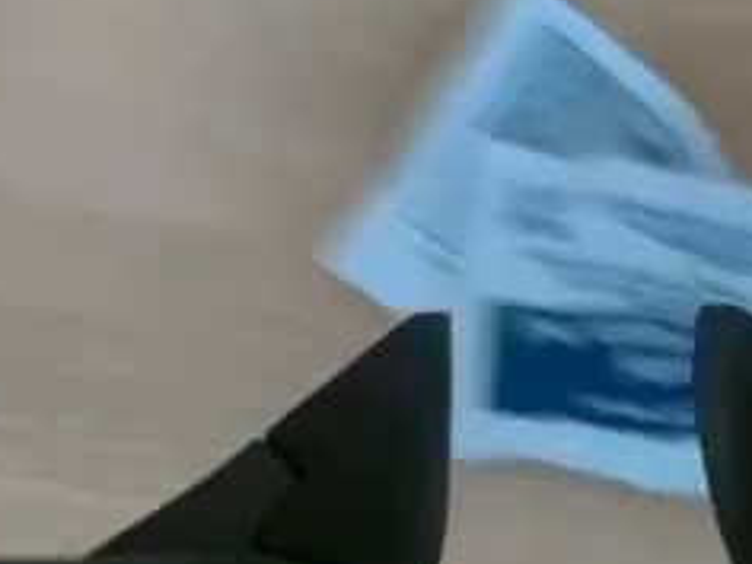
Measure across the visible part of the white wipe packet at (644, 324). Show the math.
Physical size ≈ 4.3 cm
Edge pixels: (617, 478), (671, 174)
Size in the image = √((671 − 617)² + (478 − 174)²) = 309 px
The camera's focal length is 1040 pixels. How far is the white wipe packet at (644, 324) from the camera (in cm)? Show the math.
Depth = focal length × physical size ÷ size in the image = 1040 × 4.3 ÷ 309 = 14.5 cm
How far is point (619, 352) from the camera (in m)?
0.137
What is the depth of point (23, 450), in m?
0.168
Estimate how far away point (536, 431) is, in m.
0.140
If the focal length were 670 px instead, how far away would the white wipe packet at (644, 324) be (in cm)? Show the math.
Depth = focal length × physical size ÷ size in the image = 670 × 4.3 ÷ 309 = 9.3 cm
